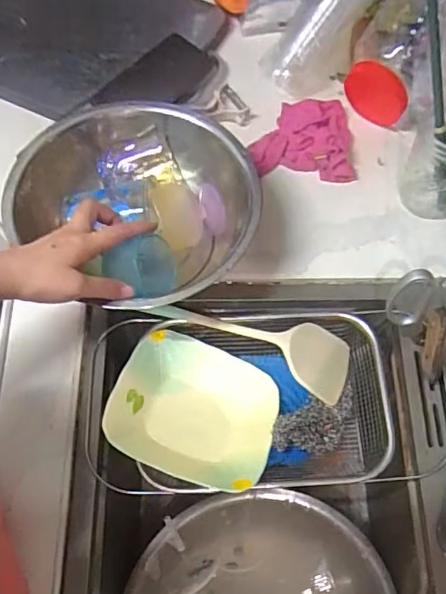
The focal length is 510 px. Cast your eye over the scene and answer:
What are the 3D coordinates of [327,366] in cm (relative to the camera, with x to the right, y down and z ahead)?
(13.0, 9.2, 61.2)

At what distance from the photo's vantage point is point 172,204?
0.64m

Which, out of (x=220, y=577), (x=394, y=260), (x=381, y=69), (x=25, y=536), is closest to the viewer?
(x=25, y=536)

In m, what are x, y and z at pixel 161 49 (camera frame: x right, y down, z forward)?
(-0.085, -0.345, 0.859)

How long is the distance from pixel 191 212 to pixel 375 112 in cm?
33.6

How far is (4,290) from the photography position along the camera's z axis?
0.49 metres

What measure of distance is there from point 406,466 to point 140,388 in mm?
323

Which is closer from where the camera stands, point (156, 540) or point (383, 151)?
point (156, 540)

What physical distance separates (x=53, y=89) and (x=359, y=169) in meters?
0.45

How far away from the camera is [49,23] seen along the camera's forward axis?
907 millimetres

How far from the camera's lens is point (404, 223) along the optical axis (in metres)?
0.70

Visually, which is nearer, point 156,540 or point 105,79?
point 156,540

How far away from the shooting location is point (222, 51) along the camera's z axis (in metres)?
0.91

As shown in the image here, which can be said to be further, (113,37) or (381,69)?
(113,37)

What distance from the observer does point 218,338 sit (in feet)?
2.14

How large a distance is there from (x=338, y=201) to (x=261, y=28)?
0.34 meters

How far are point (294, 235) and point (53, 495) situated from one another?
42.2cm

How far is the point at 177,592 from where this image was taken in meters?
0.57

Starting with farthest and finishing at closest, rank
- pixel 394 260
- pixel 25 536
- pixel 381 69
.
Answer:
pixel 381 69 → pixel 394 260 → pixel 25 536

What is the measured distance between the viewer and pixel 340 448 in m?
0.59

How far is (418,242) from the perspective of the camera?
2.224 ft

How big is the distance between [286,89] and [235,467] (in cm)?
56.2

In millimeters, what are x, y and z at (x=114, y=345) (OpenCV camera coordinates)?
(-126, 67, 616)
